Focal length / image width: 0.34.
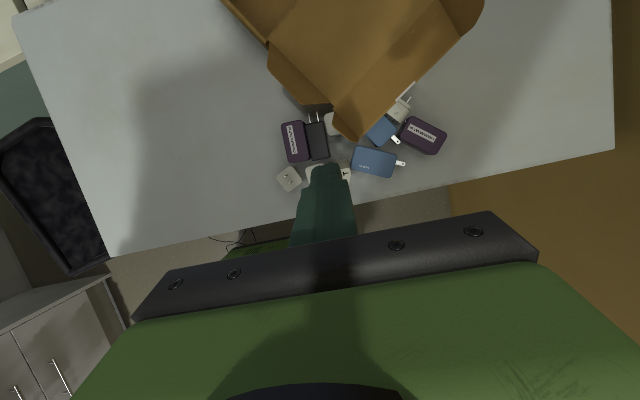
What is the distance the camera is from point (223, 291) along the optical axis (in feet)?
0.225

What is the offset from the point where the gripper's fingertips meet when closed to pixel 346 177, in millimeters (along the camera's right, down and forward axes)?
(35, -18, 183)

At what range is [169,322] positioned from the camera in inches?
2.46

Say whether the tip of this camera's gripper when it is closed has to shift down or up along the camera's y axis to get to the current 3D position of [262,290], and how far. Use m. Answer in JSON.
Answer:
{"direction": "down", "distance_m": 0.042}

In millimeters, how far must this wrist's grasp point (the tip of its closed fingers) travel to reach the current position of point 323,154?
179

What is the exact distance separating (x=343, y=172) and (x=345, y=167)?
0.050 ft

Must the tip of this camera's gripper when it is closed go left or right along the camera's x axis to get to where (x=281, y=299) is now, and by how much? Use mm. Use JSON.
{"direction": "left", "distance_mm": 16}

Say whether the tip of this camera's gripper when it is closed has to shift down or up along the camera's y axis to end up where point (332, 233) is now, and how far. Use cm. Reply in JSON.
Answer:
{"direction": "down", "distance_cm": 3.1}

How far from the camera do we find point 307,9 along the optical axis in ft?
0.979

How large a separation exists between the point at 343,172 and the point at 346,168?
0.052ft

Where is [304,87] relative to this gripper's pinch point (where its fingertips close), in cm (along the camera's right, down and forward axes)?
(-2.5, -12.1, 10.4)

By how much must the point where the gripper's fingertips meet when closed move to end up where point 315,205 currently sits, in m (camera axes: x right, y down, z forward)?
(-0.009, 0.020, -0.062)

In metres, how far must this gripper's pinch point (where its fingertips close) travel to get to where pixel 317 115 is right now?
0.203

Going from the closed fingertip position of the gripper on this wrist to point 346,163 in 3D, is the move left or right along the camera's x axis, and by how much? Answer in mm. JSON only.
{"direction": "right", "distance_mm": 34}

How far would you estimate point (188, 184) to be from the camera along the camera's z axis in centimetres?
43.0

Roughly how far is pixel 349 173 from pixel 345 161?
2.0 centimetres

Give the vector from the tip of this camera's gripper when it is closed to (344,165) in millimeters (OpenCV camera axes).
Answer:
(31, -36, 176)

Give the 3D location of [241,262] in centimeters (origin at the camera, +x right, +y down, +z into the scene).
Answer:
(-2.6, 2.1, 7.9)

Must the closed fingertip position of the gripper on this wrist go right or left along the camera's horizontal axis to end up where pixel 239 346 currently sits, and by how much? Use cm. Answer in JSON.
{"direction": "left", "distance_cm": 2.4}

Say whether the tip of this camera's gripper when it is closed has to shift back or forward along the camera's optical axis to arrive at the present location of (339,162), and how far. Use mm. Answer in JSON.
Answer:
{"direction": "forward", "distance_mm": 184}
